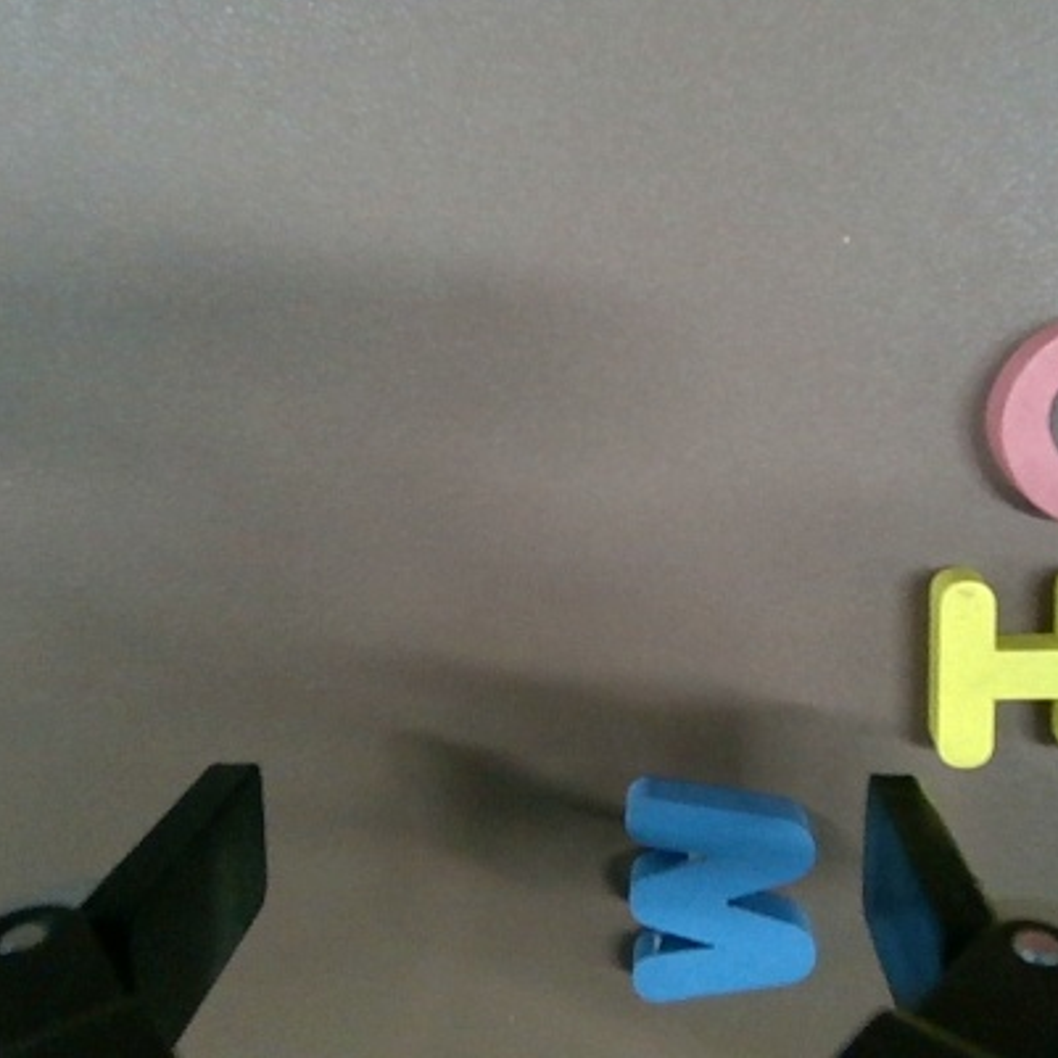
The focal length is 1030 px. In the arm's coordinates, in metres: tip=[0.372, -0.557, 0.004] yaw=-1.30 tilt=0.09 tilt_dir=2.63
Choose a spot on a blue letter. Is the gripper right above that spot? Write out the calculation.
Blue letter: pixel (716, 890)
Going straight down, the gripper lands at: (573, 795)
Error right in the picture ≈ 0.024 m
Error up in the picture ≈ -0.011 m
Picture right, in the arm's axes = (cos(yaw), sin(yaw)) = (cos(-1.30), sin(-1.30)) = (0.267, -0.964)
Picture up, in the arm's axes = (-sin(yaw), cos(yaw)) = (0.964, 0.267)
Move = error right × picture right + error up × picture up = 0.024 × (0.267, -0.964) + (-0.011) × (0.964, 0.267) = (-0.004, -0.026) m
Goal = tip + move = (0.372, -0.557) + (-0.004, -0.026) = (0.368, -0.583) m
Distance to move = √((-0.004)² + (-0.026)²) = 0.026 m
Lined up (within 0.02 m)? 0.026 ≥ 0.02, so no
